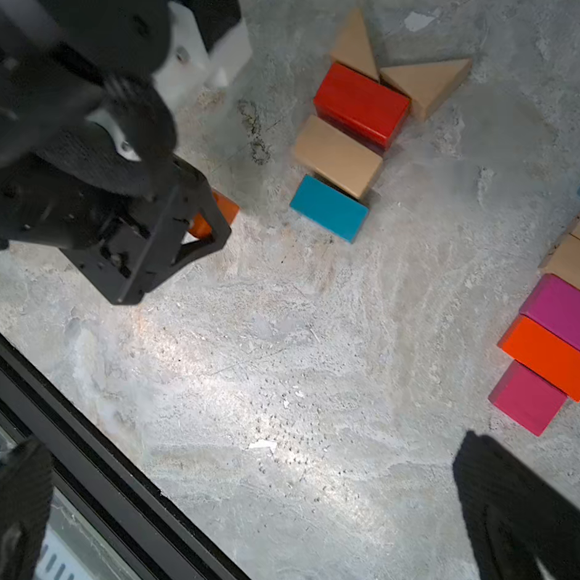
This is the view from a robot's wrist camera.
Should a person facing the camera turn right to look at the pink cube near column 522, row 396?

no

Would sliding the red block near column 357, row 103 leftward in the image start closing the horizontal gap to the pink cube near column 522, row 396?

no

